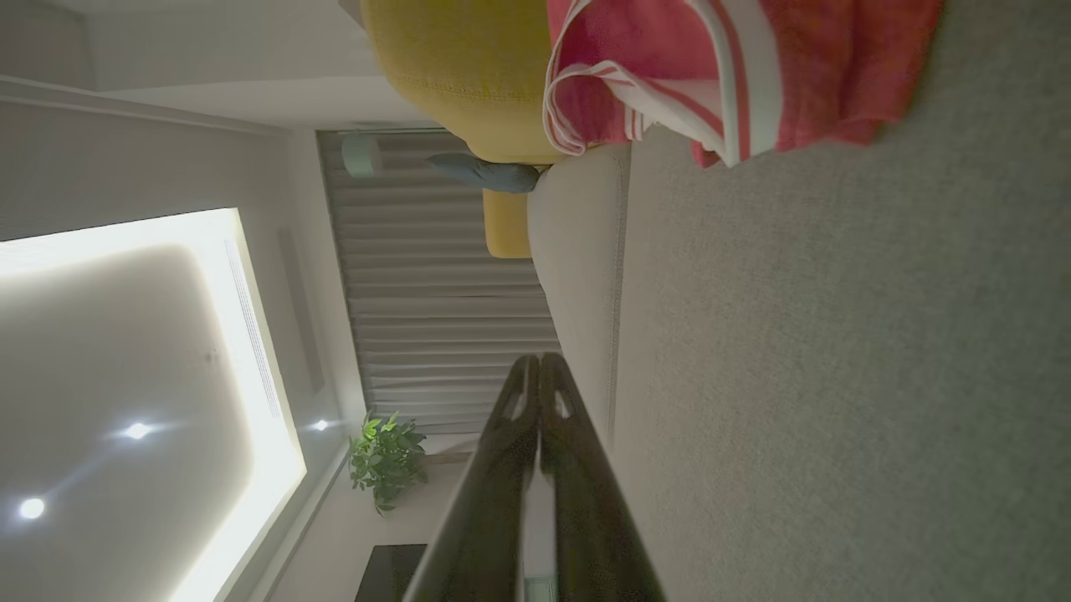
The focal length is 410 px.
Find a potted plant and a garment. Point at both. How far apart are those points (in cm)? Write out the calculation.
Potted plant: pixel (385, 450), depth ≈ 356.0 cm
Garment: pixel (760, 73), depth ≈ 12.3 cm
Gap across the image ≈ 175.3 cm
Depth gap = 356.0 - 12.3 = 343.7 cm
Total distance = √(gap across the image² + depth gap²) = √(175.3² + 343.7²) = 385.8 cm
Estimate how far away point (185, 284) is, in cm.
232.1
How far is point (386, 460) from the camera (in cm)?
354.7
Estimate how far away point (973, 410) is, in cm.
10.4
